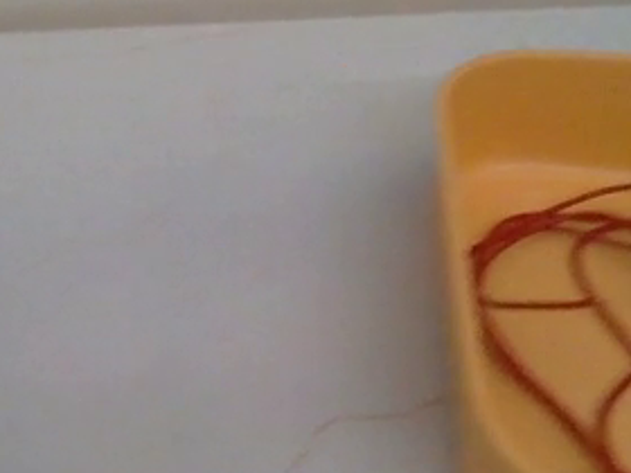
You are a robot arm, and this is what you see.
[request] How far is pixel 174,230 from me, looking through this camera?
[reply] 42.7 centimetres.
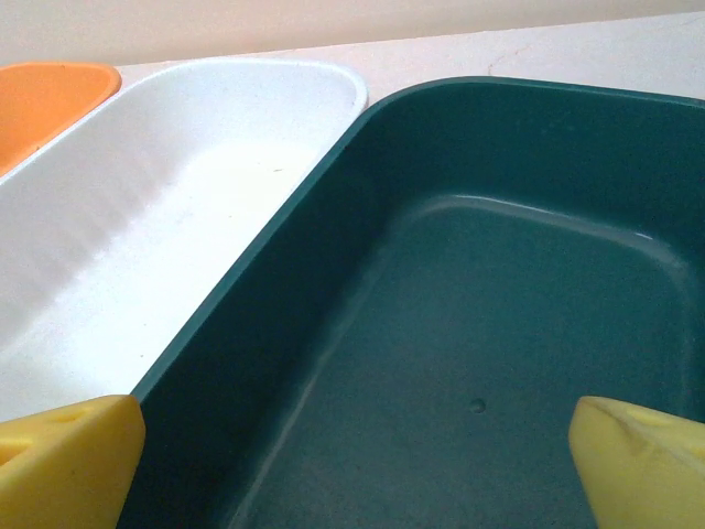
[request] How far is pixel 273,238 from me, looking through this camera?
[reply] 14.6 centimetres.
